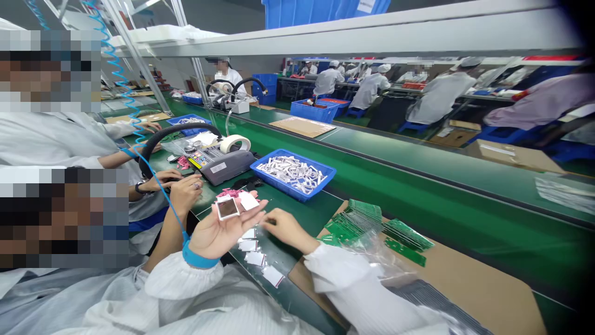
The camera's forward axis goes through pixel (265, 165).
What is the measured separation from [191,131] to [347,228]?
35.63 inches

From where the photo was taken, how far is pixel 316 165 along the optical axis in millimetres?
533

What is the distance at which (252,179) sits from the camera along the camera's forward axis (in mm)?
533

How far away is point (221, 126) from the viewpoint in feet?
5.155

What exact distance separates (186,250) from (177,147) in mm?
646

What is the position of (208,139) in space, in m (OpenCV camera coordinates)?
(-0.224, -0.137, 0.574)

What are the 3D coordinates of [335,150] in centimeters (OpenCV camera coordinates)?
(35.0, -9.7, 72.8)

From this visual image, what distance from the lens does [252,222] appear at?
0.762ft

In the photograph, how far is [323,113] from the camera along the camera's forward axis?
1.853 m

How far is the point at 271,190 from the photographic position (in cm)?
50.2

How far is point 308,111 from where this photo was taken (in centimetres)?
197.2

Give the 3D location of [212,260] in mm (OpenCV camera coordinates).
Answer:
(-78, 189, 215)

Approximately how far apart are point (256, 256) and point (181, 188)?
0.928 ft

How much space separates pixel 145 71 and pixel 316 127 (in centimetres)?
116.8

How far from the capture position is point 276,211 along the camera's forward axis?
0.358 m

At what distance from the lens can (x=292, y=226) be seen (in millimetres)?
302
